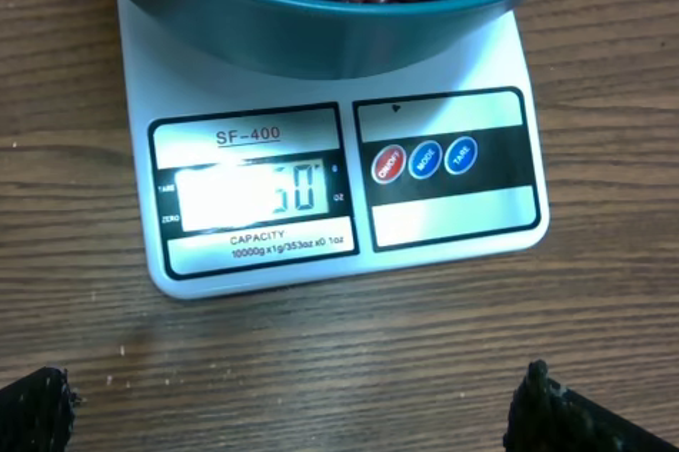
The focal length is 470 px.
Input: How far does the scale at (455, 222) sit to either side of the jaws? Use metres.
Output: right by 0.059
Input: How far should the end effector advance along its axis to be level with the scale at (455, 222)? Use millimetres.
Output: 87
